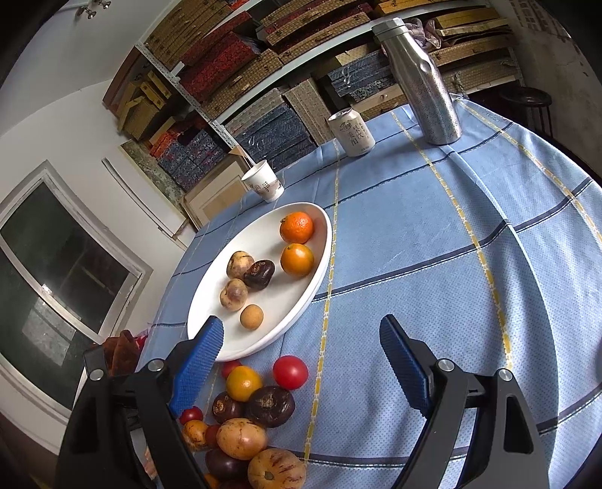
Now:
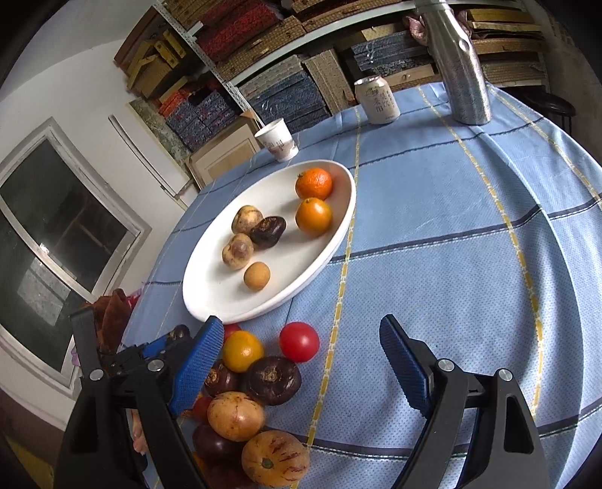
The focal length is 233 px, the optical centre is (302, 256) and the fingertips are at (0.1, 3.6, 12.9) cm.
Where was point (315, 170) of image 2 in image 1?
[296, 215]
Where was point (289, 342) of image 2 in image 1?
[282, 373]
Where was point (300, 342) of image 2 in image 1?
[291, 372]
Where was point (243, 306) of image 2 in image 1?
[242, 343]
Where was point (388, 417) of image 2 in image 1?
[369, 432]
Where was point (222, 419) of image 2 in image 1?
[229, 441]
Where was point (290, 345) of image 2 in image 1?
[282, 375]
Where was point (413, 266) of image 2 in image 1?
[386, 298]
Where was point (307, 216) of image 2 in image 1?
[290, 261]
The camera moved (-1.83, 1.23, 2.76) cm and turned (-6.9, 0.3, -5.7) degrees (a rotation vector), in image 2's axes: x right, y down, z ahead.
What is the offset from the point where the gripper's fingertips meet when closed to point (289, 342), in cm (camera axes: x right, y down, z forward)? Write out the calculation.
Same point in image 1: (282, 373)
Lens distortion: too large to triangulate
Depth ≈ 16.0 cm
Right of the camera ≈ -0.9 cm
Down from the camera ≈ 6.2 cm
Offset = (right, down, depth) − fingertips = (-0.9, 6.2, 16.0) − (0.1, 3.6, 12.9) = (-1.0, 2.6, 3.1) cm
Between the fingers? no
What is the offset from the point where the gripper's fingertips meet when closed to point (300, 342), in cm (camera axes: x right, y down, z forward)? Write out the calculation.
Same point in image 1: (291, 372)
Lens distortion: too large to triangulate
Depth ≈ 15.8 cm
Right of the camera ≈ -0.2 cm
Down from the camera ≈ 6.1 cm
Offset = (right, down, depth) − fingertips = (-0.2, 6.1, 15.8) − (0.1, 3.6, 12.9) = (-0.3, 2.5, 2.9) cm
Between the fingers? no
